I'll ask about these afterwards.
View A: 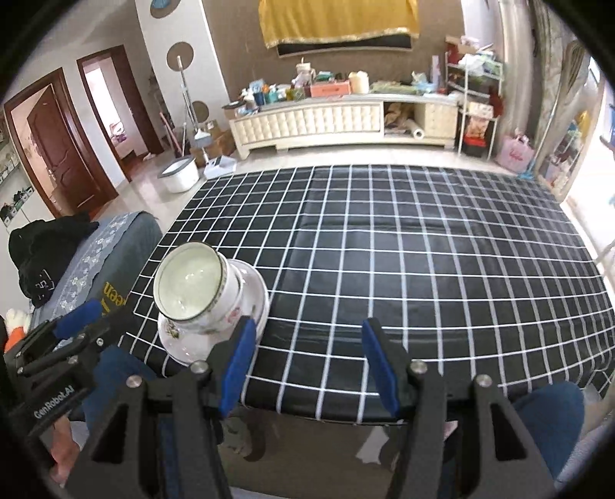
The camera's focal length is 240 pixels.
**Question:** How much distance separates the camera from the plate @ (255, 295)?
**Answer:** About 33.4 centimetres

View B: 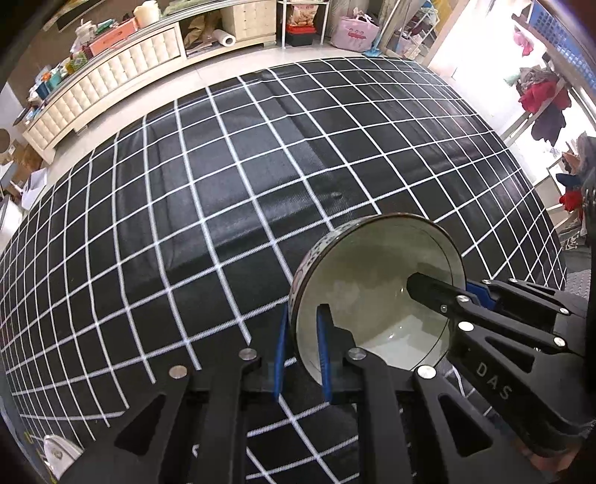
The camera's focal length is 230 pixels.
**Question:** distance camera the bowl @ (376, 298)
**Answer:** About 14.9 centimetres

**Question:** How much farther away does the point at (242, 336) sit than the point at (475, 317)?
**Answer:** About 8.4 centimetres

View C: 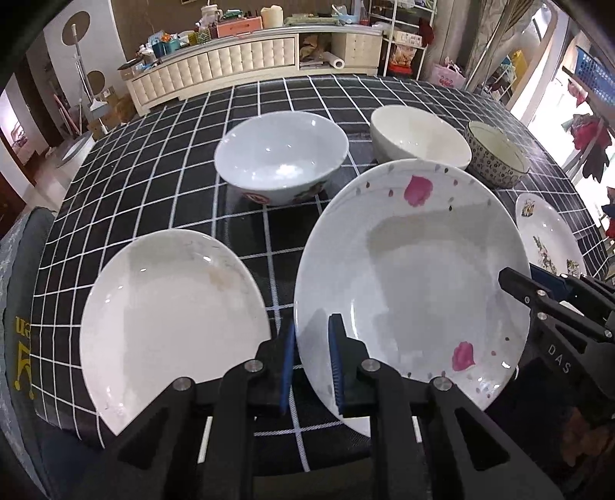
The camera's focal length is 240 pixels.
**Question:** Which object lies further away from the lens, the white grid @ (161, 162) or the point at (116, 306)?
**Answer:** The white grid @ (161, 162)

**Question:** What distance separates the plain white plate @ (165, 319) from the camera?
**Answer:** About 16.1 centimetres

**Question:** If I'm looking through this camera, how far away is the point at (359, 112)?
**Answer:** About 30.8 centimetres

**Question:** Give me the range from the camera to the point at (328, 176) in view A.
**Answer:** About 57.5 centimetres

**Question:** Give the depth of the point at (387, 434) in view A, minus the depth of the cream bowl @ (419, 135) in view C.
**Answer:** 23.3 centimetres

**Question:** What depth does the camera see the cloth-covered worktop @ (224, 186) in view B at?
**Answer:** About 20.6 centimetres

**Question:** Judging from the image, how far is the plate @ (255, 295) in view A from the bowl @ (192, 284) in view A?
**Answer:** About 10.2 centimetres

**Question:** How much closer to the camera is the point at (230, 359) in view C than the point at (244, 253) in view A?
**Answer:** 29.6 centimetres

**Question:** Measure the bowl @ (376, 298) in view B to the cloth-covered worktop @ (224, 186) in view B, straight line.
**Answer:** About 16.7 centimetres

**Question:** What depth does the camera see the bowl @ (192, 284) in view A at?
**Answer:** About 25.6 centimetres

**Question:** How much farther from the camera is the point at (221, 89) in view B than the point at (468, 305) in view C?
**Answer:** 10.8 centimetres

